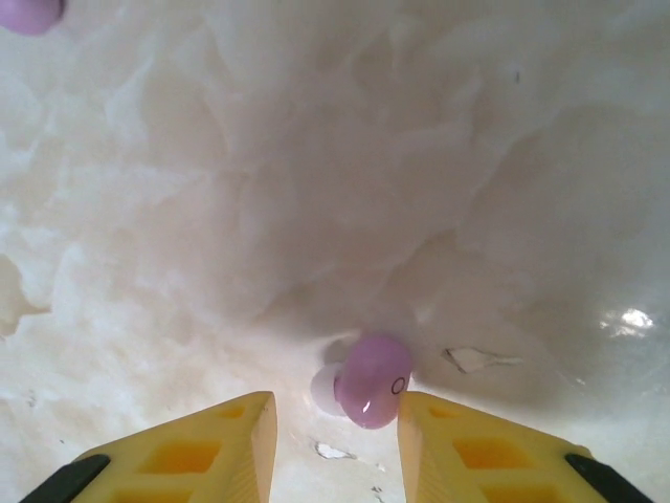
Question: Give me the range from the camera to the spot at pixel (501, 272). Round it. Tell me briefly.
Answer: 0.09 metres.

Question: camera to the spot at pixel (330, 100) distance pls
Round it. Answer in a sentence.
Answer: The camera is 0.09 metres from the spot at pixel (330, 100).

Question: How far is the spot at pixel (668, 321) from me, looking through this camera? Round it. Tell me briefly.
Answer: Looks like 0.08 metres.

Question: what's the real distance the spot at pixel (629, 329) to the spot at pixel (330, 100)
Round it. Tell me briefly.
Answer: 0.08 metres

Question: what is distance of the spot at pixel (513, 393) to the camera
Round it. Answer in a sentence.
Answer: The spot at pixel (513, 393) sits about 0.09 metres away.

